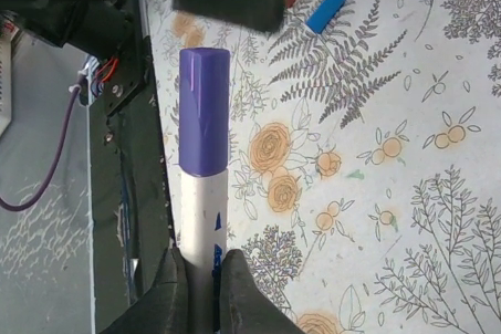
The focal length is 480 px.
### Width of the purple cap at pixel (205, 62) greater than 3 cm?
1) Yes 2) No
2

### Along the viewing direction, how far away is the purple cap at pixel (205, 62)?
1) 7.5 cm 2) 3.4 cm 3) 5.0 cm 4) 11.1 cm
4

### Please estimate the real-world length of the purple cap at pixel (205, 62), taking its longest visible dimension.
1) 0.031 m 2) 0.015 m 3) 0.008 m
1

